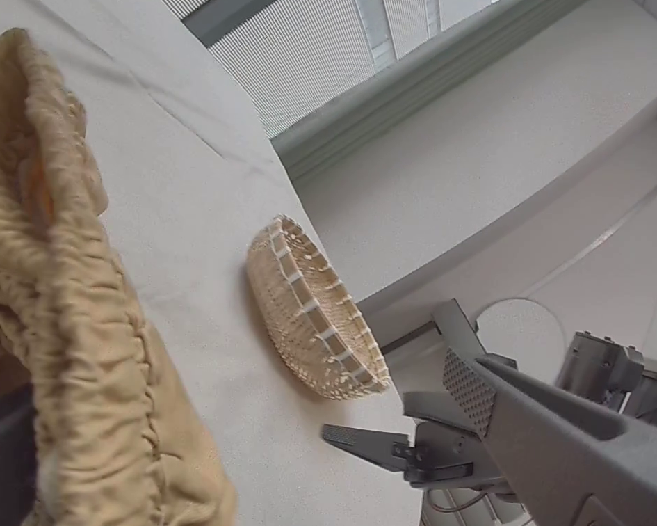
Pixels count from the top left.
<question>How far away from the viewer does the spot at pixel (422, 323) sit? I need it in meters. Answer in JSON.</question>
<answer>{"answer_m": 2.33}</answer>
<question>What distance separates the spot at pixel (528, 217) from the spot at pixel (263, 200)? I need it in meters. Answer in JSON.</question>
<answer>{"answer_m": 2.03}</answer>
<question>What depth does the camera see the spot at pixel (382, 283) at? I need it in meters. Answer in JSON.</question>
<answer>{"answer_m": 1.92}</answer>
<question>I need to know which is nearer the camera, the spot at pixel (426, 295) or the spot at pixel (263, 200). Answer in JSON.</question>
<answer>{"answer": "spot at pixel (263, 200)"}</answer>
